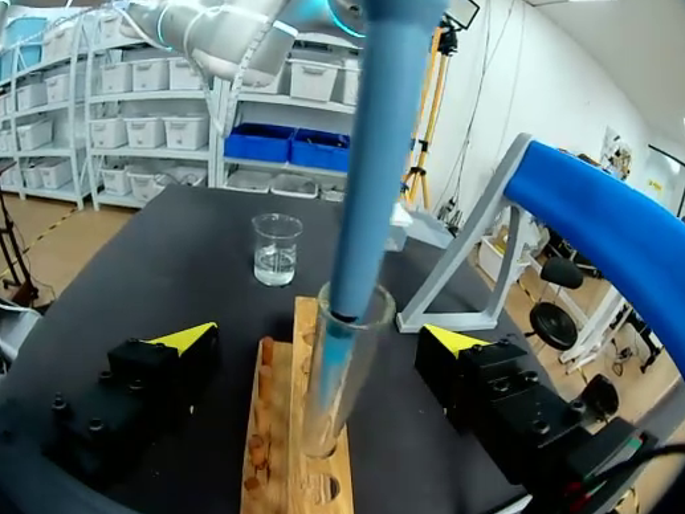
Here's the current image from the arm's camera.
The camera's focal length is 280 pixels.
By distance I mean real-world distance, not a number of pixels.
Euclidean the spot at x=316, y=130–the spot at x=444, y=72:
1.10m.
camera depth of the spot at x=285, y=130:
1.97m.
nearest pick (the spot at x=447, y=325, the spot at x=444, y=72):
The spot at x=447, y=325.
true distance the spot at x=342, y=166 to the spot at x=447, y=325:
1.47m.
the spot at x=342, y=166 depth (from camera):
1.66m.
closest between the spot at x=256, y=150 and the spot at x=465, y=98:
The spot at x=256, y=150.
depth of the spot at x=316, y=130:
2.05m.
